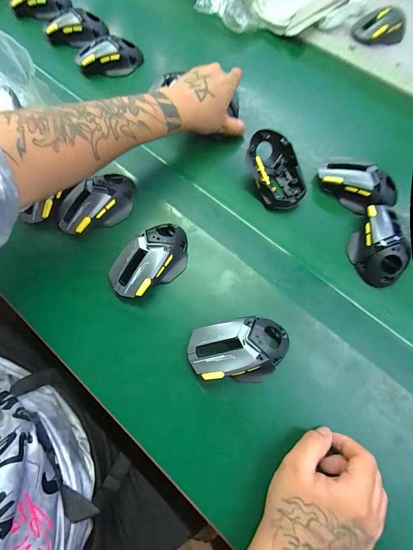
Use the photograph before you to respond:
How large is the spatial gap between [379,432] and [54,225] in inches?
19.08

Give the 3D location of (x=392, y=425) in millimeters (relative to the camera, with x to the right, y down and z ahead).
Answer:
(206, 168, 319)

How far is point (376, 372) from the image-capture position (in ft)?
1.105

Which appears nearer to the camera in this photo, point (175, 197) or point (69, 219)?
point (69, 219)

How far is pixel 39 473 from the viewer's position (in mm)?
293

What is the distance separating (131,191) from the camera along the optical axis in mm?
412

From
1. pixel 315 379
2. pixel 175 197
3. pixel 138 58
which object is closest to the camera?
pixel 315 379

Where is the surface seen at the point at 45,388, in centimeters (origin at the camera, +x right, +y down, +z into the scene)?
(-23.2, 16.4, 40.3)

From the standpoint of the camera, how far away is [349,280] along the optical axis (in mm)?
383

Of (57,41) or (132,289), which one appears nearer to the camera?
(132,289)

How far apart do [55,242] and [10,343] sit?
212 mm

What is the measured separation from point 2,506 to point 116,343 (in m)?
0.170

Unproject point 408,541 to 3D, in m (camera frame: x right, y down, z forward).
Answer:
(0.204, 0.269, 0.292)

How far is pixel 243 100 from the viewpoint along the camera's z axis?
2.209 ft

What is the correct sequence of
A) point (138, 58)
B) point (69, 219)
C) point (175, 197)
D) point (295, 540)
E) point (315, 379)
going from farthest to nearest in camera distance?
1. point (138, 58)
2. point (175, 197)
3. point (69, 219)
4. point (315, 379)
5. point (295, 540)

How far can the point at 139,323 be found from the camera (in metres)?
0.364

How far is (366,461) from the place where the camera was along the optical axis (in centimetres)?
27.3

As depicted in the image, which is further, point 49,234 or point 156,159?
point 156,159

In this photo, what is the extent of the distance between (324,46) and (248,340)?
565 mm

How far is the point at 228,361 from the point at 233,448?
0.302ft

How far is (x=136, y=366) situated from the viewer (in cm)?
34.7

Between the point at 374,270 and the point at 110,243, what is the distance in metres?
0.361

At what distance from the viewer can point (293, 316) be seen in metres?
0.360
